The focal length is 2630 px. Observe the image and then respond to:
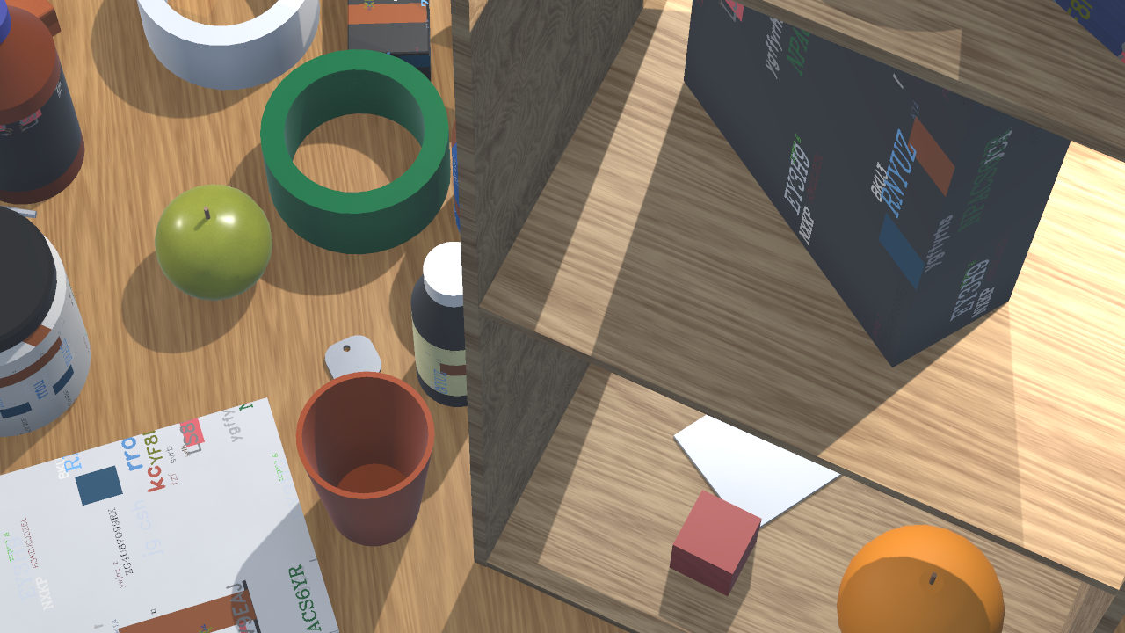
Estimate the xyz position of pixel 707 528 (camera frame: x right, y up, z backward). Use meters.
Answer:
(0.074, -0.108, -1.333)

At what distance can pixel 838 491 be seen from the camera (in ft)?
4.523

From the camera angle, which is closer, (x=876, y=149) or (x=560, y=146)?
(x=876, y=149)

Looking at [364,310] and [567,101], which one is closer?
[567,101]

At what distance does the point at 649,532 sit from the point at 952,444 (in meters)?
0.332

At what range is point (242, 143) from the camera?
147.1 cm

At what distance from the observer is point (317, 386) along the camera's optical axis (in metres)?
1.408

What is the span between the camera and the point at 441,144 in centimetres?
141.7

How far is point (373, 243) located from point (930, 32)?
68.0cm

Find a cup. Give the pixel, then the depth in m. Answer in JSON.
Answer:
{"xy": [367, 454], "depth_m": 1.375}

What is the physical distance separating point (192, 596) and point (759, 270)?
0.398m

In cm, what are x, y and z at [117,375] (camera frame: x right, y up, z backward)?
(-23.8, -3.2, -140.8)

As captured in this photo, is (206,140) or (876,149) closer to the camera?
(876,149)

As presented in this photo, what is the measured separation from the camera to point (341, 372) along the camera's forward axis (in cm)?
140.8

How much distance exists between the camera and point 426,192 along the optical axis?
1.416 metres

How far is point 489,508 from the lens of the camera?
4.271 feet

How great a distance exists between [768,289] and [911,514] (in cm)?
32.1

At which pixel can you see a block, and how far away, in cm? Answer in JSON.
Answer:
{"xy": [714, 542], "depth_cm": 132.9}

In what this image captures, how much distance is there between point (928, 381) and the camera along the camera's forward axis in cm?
107.3
